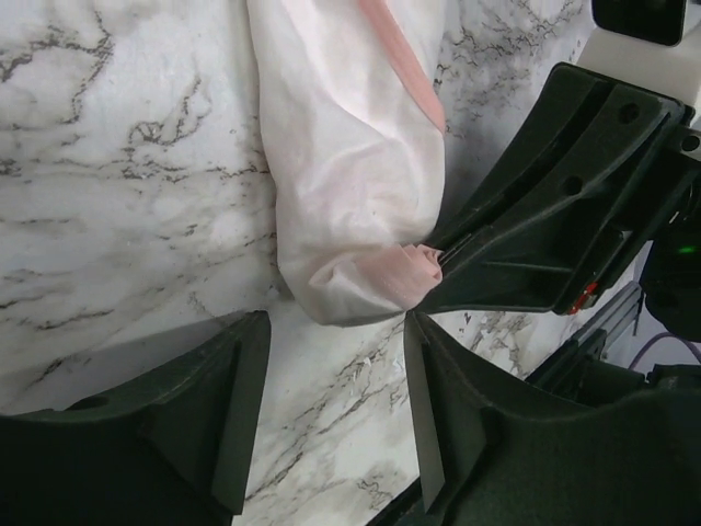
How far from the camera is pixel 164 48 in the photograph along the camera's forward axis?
4.49 inches

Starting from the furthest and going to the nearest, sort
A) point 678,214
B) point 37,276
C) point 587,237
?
point 678,214 → point 587,237 → point 37,276

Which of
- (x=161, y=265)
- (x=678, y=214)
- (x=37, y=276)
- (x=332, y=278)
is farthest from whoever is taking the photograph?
(x=678, y=214)

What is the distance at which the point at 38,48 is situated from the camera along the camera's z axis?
95 mm

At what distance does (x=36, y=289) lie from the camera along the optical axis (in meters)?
0.103

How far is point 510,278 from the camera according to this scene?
201mm

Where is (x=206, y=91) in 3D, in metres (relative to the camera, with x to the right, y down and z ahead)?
(-0.043, -0.052, 0.124)

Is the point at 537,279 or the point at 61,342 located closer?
the point at 61,342

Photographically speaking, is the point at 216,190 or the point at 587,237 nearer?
the point at 216,190

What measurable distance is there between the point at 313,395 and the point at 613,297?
549 mm

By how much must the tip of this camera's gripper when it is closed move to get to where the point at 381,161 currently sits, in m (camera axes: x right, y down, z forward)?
(0.017, -0.058, 0.008)

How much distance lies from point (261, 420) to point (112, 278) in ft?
0.261

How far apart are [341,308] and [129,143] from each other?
0.082m

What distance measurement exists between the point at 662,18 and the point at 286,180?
16.4cm

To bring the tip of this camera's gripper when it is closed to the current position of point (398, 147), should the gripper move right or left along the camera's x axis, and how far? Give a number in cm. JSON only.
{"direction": "right", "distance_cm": 2.3}

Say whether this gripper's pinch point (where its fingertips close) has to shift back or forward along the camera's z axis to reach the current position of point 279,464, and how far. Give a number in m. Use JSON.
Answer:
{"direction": "forward", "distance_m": 0.026}

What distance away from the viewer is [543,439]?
45 mm

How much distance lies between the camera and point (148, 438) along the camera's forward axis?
0.063m

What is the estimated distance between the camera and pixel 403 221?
173 mm

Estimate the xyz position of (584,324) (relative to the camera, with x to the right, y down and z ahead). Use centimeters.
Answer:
(26.9, 6.6, 49.8)

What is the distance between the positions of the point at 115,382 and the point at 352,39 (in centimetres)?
13.2

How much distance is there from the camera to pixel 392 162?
162mm

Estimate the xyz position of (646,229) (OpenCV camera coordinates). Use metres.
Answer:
(0.126, -0.017, 0.183)

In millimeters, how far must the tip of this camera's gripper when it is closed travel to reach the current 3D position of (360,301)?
12

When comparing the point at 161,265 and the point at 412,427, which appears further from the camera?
the point at 412,427

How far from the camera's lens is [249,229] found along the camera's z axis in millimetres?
144

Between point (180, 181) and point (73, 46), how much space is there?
0.039 m
